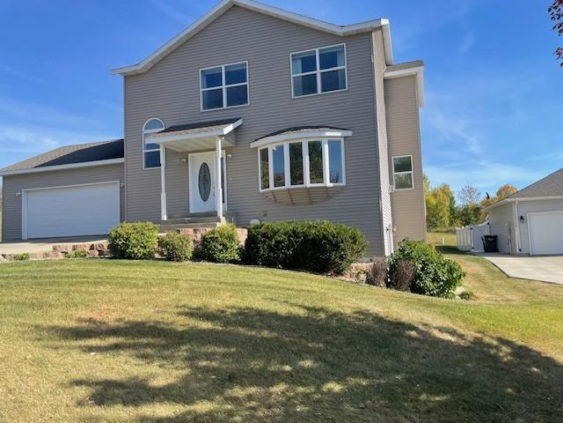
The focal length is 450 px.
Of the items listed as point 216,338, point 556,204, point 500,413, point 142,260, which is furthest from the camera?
point 556,204

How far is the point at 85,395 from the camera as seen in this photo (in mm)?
3723

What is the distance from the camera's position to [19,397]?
12.0ft

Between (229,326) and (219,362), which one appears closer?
(219,362)

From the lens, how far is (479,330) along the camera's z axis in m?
6.36

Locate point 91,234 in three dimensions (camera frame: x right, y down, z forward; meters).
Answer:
(-7.41, 0.91, 17.67)

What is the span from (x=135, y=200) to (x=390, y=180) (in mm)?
9384

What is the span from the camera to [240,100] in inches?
600

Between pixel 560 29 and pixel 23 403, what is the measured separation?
5.89m

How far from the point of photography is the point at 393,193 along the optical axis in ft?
56.9

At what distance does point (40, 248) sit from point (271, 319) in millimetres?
9580

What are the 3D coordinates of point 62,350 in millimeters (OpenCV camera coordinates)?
(-2259, 1426, 4656)

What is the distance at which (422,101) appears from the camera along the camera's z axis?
20344 mm

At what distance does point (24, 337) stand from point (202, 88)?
1206 cm

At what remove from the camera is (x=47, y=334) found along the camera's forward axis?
5109 millimetres

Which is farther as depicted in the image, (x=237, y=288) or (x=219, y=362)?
(x=237, y=288)

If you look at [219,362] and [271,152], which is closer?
[219,362]

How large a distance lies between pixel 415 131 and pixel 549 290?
7524mm

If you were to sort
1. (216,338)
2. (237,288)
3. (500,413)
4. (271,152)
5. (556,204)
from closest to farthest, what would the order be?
(500,413)
(216,338)
(237,288)
(271,152)
(556,204)

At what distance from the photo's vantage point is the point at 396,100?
57.2 feet

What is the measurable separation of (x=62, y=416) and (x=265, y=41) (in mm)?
13620

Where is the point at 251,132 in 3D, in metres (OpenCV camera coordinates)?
(-1.00, -2.59, 14.89)

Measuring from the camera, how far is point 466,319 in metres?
6.85
